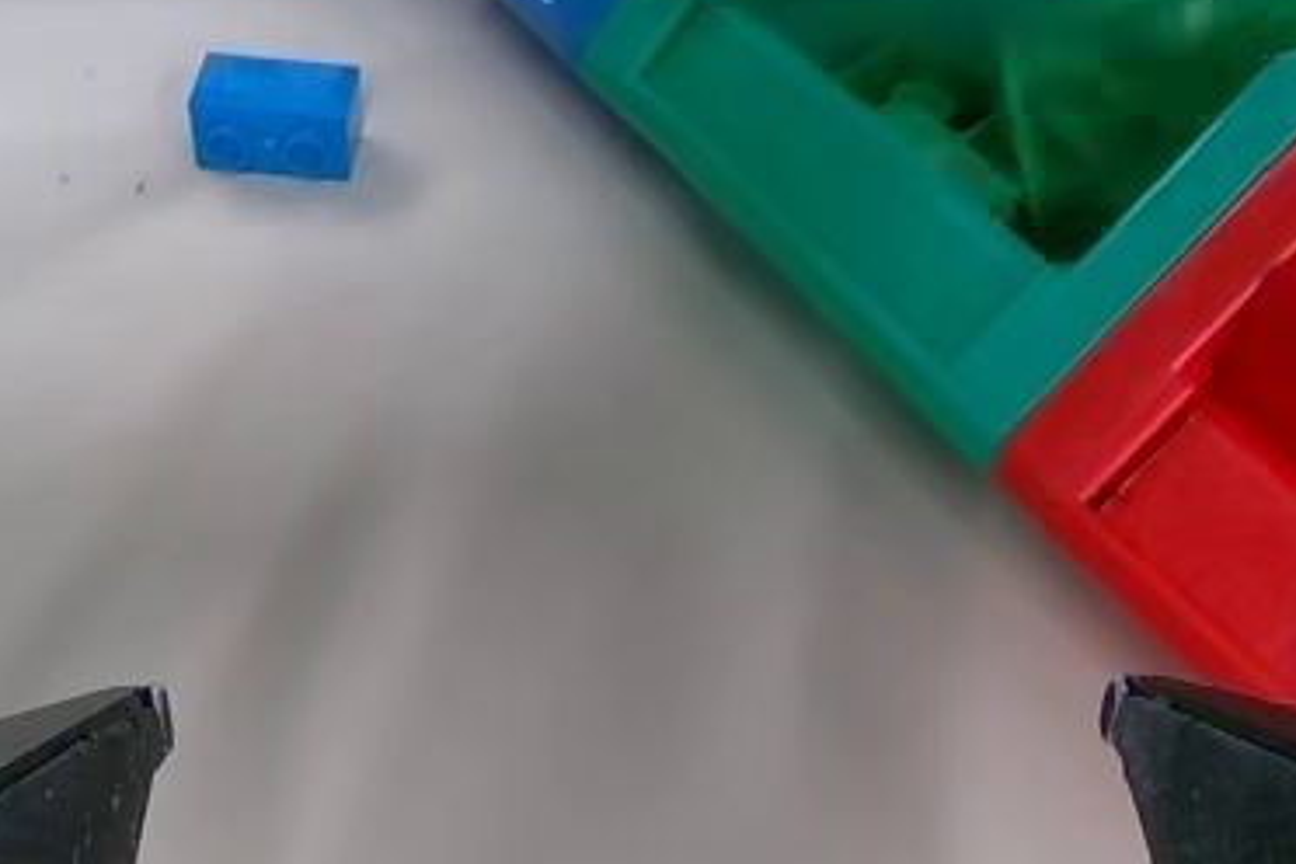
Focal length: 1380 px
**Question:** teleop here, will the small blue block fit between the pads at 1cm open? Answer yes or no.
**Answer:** no

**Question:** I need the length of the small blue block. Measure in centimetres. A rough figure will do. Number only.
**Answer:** 3

